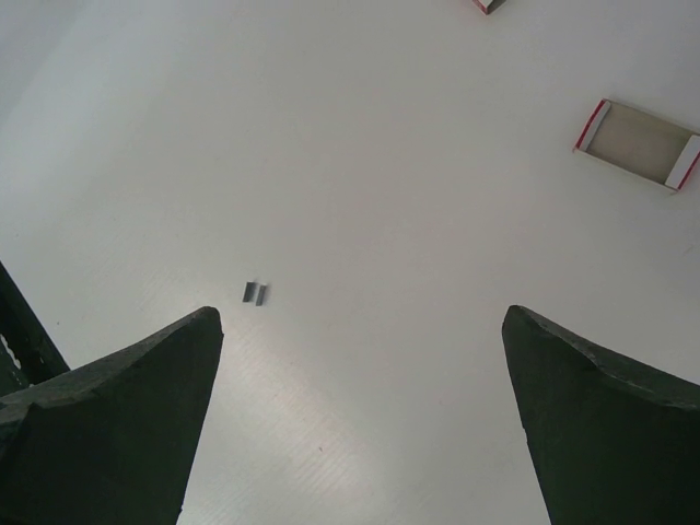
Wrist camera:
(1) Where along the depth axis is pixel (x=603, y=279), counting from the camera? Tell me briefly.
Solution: Roughly 29.6 cm.
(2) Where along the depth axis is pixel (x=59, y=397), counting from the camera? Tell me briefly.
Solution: Roughly 8.1 cm.
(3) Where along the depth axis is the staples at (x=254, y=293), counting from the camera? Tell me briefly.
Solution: Roughly 37.5 cm.
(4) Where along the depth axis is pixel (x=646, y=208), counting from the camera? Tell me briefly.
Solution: Roughly 29.2 cm.
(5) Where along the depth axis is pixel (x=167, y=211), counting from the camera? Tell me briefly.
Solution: Roughly 41.0 cm.
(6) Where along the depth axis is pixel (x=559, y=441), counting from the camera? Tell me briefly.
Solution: Roughly 10.6 cm.
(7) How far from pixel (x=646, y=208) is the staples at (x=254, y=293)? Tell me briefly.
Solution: I'd say 28.4 cm.
